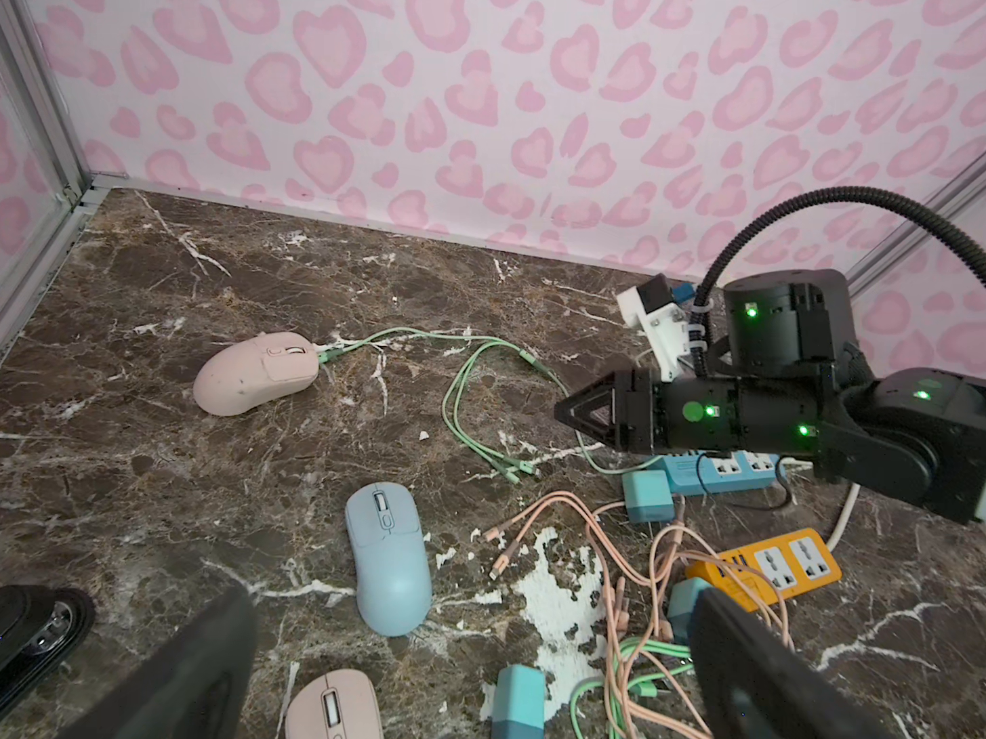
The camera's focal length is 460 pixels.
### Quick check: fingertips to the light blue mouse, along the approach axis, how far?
171 millimeters.

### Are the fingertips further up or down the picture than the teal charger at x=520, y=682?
Up.

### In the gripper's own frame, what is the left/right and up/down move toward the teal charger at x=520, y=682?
Right 34 millimeters; down 254 millimeters.

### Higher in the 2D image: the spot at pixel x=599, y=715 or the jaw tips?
The jaw tips.

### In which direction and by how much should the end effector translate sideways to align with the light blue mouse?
Left 59 millimeters.

